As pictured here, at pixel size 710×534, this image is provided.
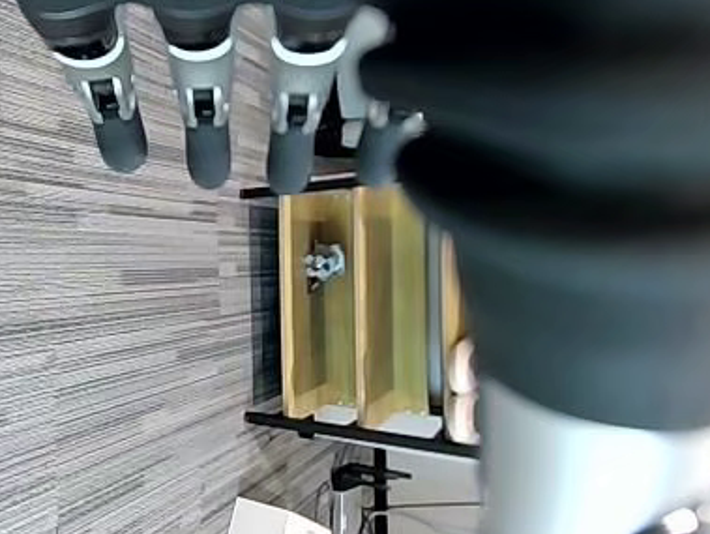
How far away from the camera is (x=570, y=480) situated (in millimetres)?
90

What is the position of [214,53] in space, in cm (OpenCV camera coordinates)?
(-3.2, -5.0, 13.2)

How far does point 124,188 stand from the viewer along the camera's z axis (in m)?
0.855

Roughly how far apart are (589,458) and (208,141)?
0.407 feet

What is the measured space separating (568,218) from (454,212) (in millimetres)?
13

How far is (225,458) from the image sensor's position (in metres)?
0.999

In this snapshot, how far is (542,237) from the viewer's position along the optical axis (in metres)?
0.065

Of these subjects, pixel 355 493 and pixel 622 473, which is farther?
pixel 355 493

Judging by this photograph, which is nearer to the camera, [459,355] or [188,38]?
[188,38]

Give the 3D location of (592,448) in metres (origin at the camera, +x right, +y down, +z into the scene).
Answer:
(0.032, 0.025, 0.084)

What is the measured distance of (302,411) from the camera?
106.1cm

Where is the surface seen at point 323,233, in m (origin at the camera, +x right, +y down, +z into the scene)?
(-0.060, -0.065, 1.104)

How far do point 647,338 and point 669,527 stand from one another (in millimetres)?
46

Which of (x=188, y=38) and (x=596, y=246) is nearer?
(x=596, y=246)

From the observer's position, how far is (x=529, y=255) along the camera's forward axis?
0.068m

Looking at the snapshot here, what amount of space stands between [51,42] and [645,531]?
13.3 cm

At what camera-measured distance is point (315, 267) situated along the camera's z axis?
107.8 centimetres

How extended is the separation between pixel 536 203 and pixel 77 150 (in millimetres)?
842

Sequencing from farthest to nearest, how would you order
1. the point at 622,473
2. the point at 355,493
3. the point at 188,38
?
the point at 355,493 → the point at 188,38 → the point at 622,473

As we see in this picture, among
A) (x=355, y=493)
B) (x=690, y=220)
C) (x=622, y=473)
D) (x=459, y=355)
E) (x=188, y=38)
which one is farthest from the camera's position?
(x=355, y=493)

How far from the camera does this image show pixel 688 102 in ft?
0.171

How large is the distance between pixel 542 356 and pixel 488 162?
29mm

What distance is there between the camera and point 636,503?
0.091 metres
